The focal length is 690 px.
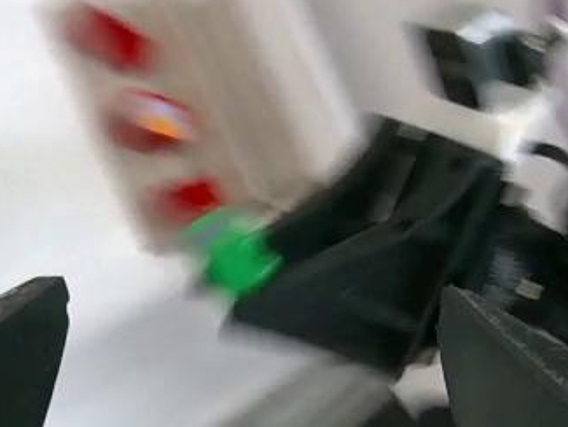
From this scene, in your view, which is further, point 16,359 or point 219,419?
point 219,419

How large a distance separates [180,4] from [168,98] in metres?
0.14

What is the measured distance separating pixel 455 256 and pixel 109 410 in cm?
30.0

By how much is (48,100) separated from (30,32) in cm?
5.9

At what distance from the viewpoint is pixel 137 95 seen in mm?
571

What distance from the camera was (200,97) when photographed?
0.65 meters

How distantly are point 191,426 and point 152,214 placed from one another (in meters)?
0.17

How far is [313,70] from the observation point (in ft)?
2.64

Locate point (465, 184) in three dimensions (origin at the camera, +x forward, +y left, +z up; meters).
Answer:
(0.289, -0.076, 0.012)

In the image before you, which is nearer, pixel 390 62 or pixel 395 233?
pixel 395 233

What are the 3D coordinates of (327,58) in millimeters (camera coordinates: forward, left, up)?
(831, -52, 186)

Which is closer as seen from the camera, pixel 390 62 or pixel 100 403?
pixel 100 403

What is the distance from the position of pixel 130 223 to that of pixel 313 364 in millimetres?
224

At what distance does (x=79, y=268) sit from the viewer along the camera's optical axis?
0.51 m

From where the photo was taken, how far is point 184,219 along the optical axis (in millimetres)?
570

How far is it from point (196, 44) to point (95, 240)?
245 millimetres

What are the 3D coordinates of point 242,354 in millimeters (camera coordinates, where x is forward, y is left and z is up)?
(588, 36, -121)

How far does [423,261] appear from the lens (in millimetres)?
295

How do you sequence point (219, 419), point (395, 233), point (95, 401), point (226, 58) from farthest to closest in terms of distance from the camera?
point (226, 58), point (219, 419), point (95, 401), point (395, 233)

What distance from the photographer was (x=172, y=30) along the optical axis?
2.146ft

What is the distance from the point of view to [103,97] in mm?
572

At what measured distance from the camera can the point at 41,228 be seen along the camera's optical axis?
1.623ft

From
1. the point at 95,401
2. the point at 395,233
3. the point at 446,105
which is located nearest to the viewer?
the point at 395,233
